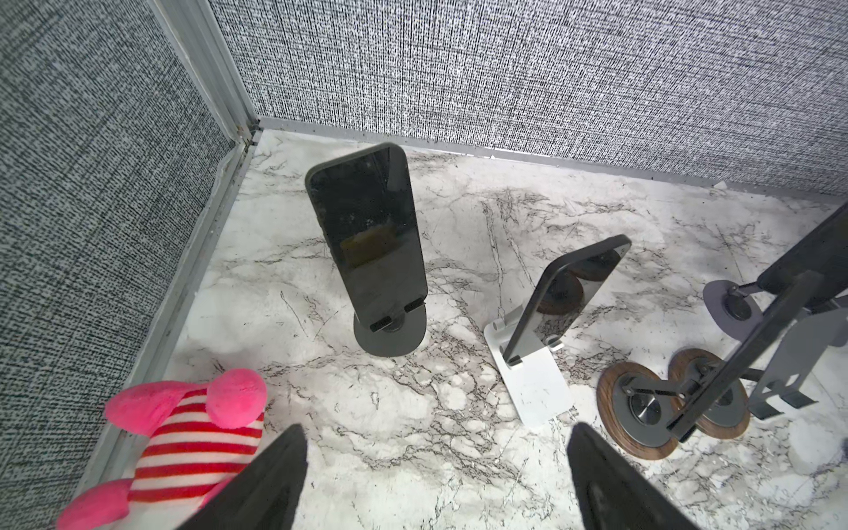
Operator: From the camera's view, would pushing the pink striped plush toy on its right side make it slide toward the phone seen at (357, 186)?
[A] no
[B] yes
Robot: A
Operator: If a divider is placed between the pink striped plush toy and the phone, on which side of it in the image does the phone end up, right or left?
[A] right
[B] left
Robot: A
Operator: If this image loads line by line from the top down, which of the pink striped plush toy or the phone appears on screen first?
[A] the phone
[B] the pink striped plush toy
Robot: A
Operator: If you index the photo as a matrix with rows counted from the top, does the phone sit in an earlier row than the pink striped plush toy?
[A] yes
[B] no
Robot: A
